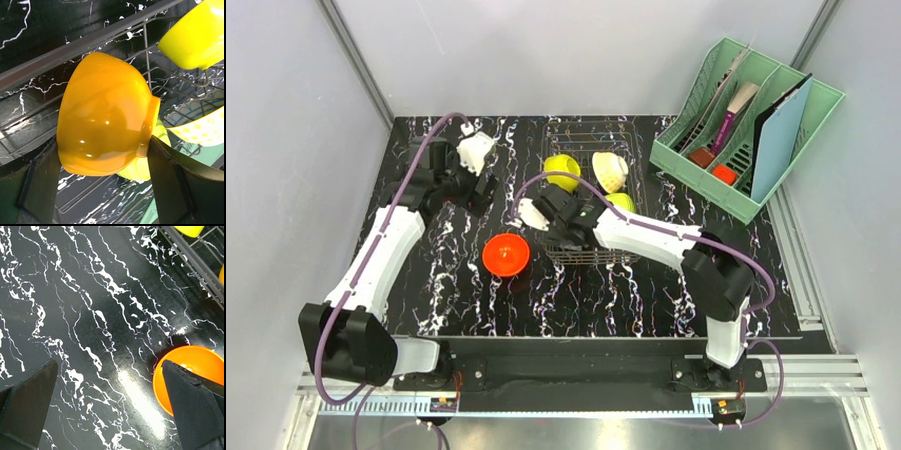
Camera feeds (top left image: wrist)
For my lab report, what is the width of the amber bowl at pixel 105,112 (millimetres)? 66 mm
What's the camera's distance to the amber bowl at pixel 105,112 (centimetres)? 11.9 cm
